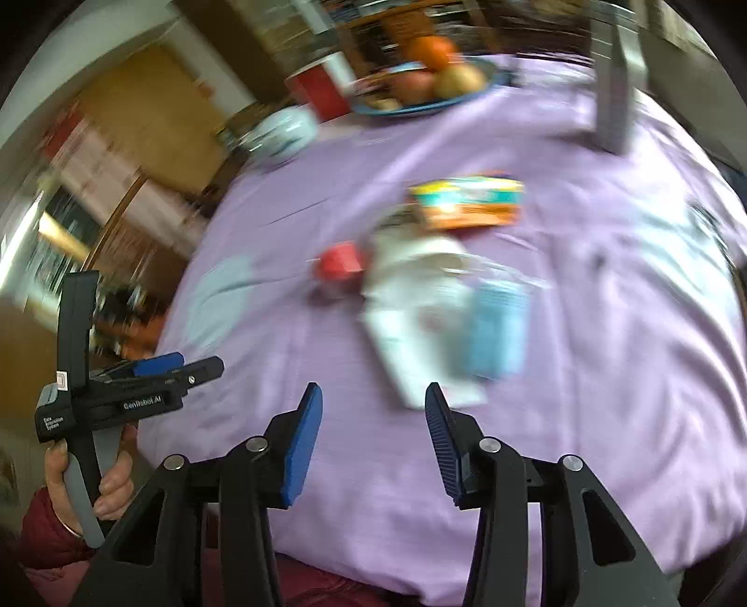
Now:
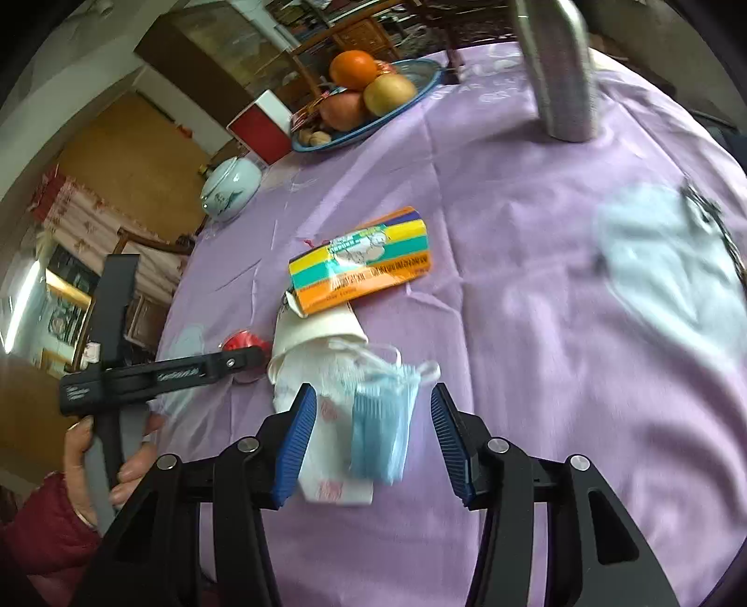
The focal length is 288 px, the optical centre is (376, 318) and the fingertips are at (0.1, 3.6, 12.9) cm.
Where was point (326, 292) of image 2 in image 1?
[448, 214]
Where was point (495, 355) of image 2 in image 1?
[575, 286]
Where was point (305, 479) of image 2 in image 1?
[409, 384]
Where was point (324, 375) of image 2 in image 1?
[428, 292]
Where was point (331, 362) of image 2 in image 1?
[435, 281]
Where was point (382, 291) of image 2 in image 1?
[480, 228]
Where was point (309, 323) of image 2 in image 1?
[421, 241]
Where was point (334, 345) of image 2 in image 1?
[442, 264]
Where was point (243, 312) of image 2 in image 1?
[312, 240]
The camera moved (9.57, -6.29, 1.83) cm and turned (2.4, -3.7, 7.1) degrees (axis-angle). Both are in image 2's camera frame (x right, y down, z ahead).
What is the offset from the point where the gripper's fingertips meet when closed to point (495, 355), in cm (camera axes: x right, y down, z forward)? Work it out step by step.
Match in image 1: (575, 286)
Lens distortion: too large to triangulate
Depth ≈ 16.6 cm
Right of the camera ≈ 7.4 cm
Down from the camera ≈ 2.3 cm
Offset = (right, down, depth) − fingertips = (7.4, 2.3, 16.6) − (0.1, 3.6, 12.9) = (7.3, -1.3, 3.7) cm
Between the fingers? no
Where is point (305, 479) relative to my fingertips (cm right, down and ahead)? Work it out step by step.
Match in image 1: (409, 384)
Lens distortion: too large to triangulate
Depth ≈ 18.0 cm
Right of the camera ≈ -5.2 cm
Down from the camera ≈ 11.6 cm
Offset = (right, down, depth) − fingertips = (-5.2, 11.6, 18.0) − (0.1, 3.6, 12.9) = (-5.3, 8.0, 5.1) cm
Between the fingers? no
